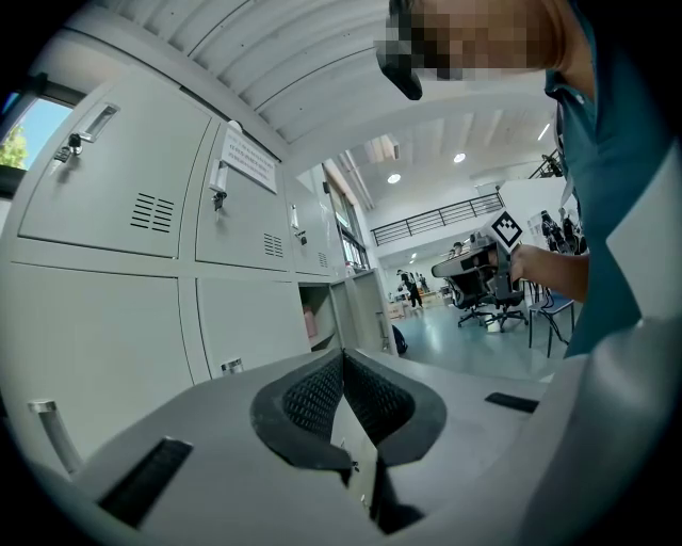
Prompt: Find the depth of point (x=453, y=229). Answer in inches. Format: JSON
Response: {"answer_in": 225.1}

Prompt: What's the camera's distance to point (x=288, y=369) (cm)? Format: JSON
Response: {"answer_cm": 7.6}

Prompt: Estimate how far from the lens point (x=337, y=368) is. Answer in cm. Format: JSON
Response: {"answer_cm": 9.5}

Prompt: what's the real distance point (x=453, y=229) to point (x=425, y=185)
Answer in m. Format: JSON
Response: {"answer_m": 2.165}

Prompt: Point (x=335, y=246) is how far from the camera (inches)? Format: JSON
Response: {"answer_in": 44.7}

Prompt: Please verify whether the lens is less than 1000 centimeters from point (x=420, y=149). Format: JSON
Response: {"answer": true}

